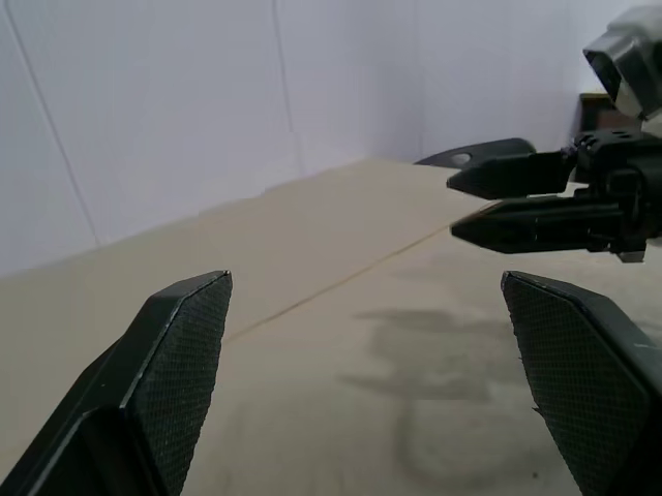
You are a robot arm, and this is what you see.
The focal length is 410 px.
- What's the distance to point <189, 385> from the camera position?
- It's 7.7 cm away.
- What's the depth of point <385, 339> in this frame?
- Depth: 32.3 cm.
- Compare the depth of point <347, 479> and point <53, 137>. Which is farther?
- Point <53, 137> is the more distant one.
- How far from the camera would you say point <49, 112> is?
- 56.8 cm, roughly.
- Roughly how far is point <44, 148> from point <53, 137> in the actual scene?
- Somewhere around 1.9 cm.
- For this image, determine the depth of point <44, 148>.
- The camera is 57.5 cm from point <44, 148>.
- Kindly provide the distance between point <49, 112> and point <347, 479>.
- Around 62.4 cm.
